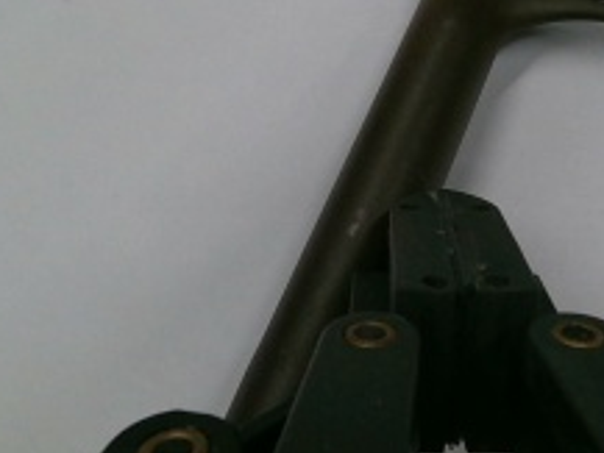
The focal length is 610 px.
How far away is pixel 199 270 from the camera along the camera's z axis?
0.414ft

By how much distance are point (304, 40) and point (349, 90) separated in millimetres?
17

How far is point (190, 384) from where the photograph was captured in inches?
4.67

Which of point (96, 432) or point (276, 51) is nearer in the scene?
point (96, 432)

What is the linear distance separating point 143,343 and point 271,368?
0.130ft

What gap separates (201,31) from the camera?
0.15 m

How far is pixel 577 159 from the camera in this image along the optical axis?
0.375 ft

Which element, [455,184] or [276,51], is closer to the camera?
[455,184]

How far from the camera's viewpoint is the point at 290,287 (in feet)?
0.33

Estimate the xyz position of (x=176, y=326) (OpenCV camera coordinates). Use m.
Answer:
(-0.024, 0.020, 0.123)

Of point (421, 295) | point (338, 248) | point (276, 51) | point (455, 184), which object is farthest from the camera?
point (276, 51)

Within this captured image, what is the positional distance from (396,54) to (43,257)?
8.5cm

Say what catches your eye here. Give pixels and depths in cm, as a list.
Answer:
- comb handle (393, 159): 10.2 cm

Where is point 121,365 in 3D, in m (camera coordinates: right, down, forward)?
(-0.034, 0.027, 0.123)

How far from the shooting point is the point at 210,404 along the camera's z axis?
0.12 metres

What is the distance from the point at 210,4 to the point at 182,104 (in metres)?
0.03

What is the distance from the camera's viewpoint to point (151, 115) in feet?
0.47

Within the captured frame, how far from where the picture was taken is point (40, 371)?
12.7 centimetres
